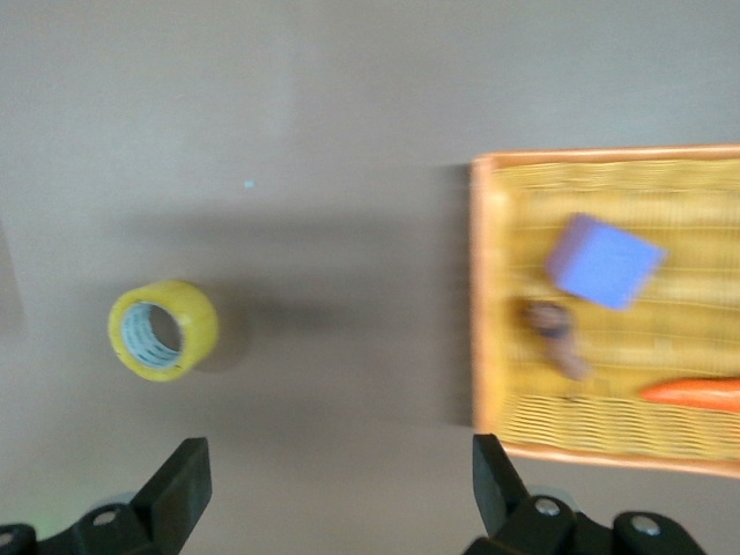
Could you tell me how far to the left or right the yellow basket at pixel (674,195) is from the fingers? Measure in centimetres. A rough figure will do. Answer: right: 29 centimetres
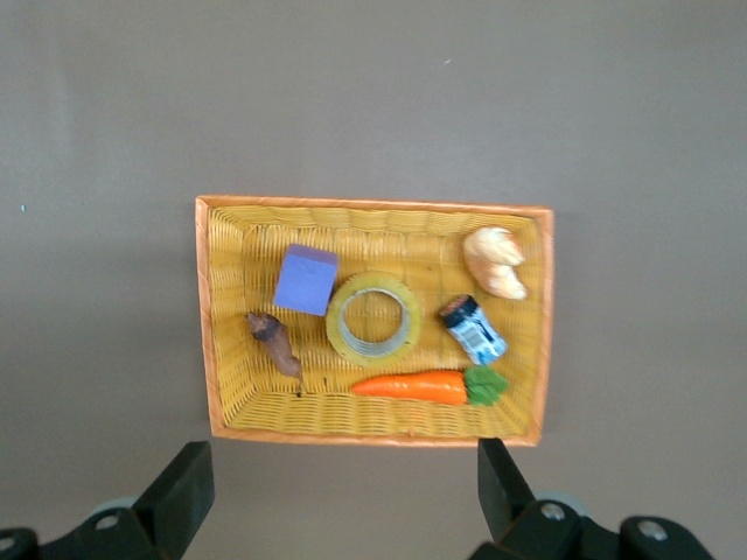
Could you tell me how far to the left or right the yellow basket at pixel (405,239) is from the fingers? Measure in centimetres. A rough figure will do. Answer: right: 5 centimetres
